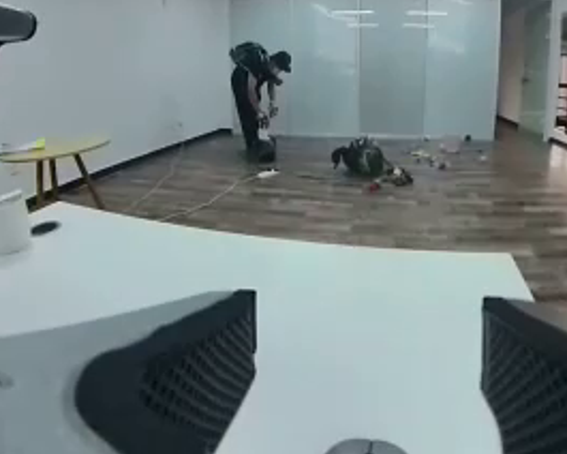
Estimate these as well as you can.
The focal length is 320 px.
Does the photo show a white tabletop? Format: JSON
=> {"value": true}
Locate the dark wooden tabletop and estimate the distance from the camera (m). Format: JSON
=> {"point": null, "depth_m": null}
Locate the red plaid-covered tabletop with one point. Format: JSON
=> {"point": null}
